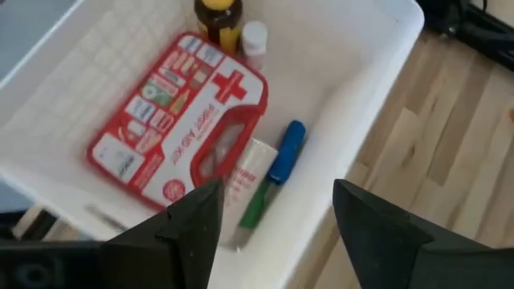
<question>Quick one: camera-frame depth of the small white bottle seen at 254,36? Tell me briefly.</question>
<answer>Close to 39.1 cm.</answer>
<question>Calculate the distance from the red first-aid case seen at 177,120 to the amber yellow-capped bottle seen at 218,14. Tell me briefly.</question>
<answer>Just about 15.8 cm.</answer>
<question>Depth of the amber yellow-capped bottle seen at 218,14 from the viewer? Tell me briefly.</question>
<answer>Its depth is about 36.0 cm.</answer>
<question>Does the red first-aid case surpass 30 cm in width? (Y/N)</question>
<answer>N.</answer>
